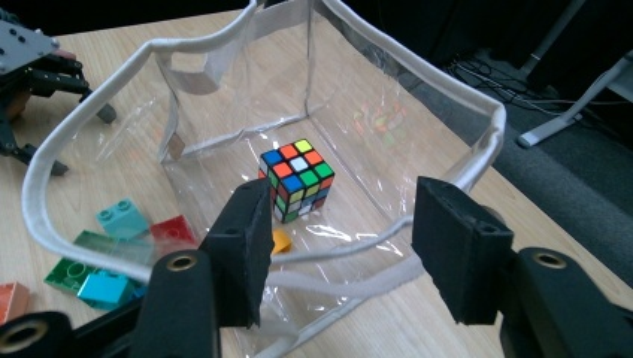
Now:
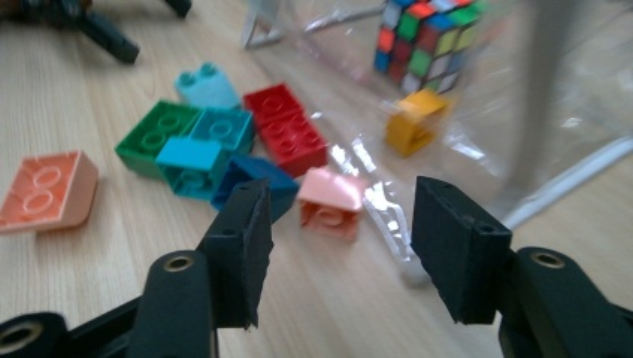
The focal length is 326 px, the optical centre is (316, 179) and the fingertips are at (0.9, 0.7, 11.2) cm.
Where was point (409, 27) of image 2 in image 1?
[274, 180]
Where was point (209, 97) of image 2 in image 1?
[123, 228]
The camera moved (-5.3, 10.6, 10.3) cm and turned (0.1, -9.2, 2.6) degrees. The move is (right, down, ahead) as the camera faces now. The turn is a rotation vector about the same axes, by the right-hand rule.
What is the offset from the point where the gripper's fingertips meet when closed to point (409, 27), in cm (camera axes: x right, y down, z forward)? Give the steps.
In image 1: (274, 180)
Lens distortion: small
With the camera's turn undone = (274, 180) rotated by (-0.1, 9.2, -2.6) degrees = (327, 181)
Parallax in y = 181 - 27 = 154 px
Pixels from centre = 181 - 179 = 2 px
Depth = (focal length × move down - pixels from centre × move ahead) / parallax = (326 × 10.6 - 2 × 10.3) / 154 = (3455.6 - 20.6) / 154 = 3435 / 154 = 22.3 cm
Right of the camera ≈ 6.5 cm
Down from the camera ≈ -10.5 cm
From the fingertips = (right, down, depth) - fingertips = (6.5, -10.5, 22.3) - (0.9, 0.7, 11.2) = (5.6, -11.2, 11.1) cm
Would closing now pinch that exact spot? no
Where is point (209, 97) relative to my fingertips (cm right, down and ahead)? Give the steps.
In image 1: (123, 228)
Lens distortion: small
With the camera's turn undone = (123, 228) rotated by (-0.1, 9.2, -2.6) degrees = (190, 232)
Parallax in y = 232 - 97 = 135 px
Pixels from centre = 232 - 179 = 53 px
Depth = (focal length × move down - pixels from centre × move ahead) / parallax = (326 × 10.6 - 53 × 10.3) / 135 = (3455.6 - 545.9) / 135 = 2909.7 / 135 = 21.6 cm
Right of the camera = (x - centre x) × depth / focal length = (209 - 316) × 21.6 / 326 = -7.1 cm
Down from the camera = (y - centre y) × depth / focal length = (97 - 179) × 21.6 / 326 = -5.4 cm
From the fingertips = (right, down, depth) - fingertips = (-7.1, -5.4, 21.6) - (0.9, 0.7, 11.2) = (-8.0, -6.1, 10.4) cm
Would closing now pinch that exact spot? no
